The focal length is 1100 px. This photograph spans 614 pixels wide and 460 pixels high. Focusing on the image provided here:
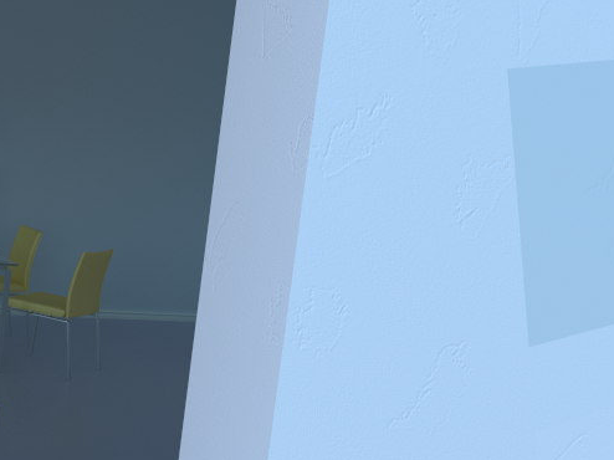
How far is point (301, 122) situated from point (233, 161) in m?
0.15

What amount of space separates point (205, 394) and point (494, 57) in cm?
49

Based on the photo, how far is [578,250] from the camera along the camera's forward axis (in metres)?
1.31

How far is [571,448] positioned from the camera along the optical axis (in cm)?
135

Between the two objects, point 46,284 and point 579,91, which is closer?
point 579,91

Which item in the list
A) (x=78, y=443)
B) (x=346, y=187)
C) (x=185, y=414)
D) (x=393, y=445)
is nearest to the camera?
(x=346, y=187)

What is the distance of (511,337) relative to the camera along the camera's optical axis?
1.28 meters

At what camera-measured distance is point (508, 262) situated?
1258 millimetres

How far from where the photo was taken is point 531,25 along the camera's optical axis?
1.23 m

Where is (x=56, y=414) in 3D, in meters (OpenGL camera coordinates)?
(-1.18, -0.87, -5.15)

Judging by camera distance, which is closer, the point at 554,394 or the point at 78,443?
the point at 554,394

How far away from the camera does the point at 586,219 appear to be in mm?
1312

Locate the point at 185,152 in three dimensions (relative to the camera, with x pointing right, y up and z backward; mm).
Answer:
(-888, 568, -8048)

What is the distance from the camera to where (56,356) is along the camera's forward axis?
6408mm

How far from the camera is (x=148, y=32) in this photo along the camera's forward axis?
778 centimetres

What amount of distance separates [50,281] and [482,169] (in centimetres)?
673

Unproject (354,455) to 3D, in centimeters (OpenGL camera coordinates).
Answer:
(5, -24, -118)

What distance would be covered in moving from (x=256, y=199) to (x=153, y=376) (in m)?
5.20

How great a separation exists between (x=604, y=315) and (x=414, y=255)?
11.9 inches

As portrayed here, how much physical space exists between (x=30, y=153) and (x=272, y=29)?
654 cm

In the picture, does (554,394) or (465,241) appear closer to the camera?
(465,241)

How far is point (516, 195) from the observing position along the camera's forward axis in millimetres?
1251

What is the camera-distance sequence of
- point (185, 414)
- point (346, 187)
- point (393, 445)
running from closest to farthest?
point (346, 187), point (393, 445), point (185, 414)
